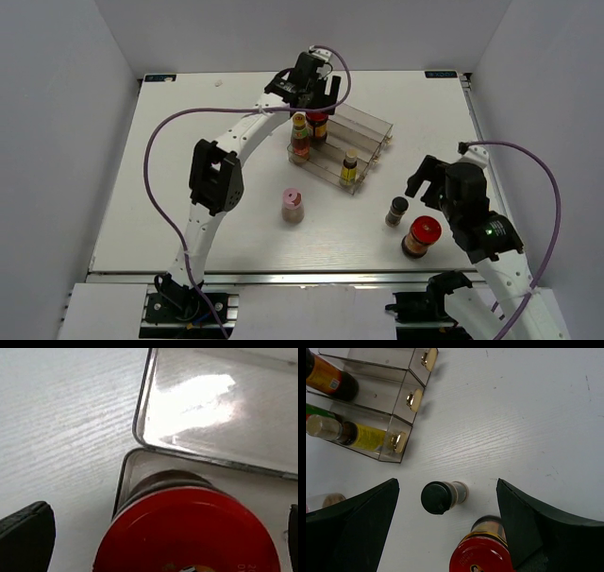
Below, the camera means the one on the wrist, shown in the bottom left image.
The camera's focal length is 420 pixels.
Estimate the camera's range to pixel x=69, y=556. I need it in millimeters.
around 280 millimeters

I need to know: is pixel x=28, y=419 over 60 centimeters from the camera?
no

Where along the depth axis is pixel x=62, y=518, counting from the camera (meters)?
around 0.280 meters

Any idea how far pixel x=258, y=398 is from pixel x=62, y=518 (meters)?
around 0.152 meters

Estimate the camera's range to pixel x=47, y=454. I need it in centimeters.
around 27.9 centimeters

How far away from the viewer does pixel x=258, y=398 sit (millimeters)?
around 276 millimeters

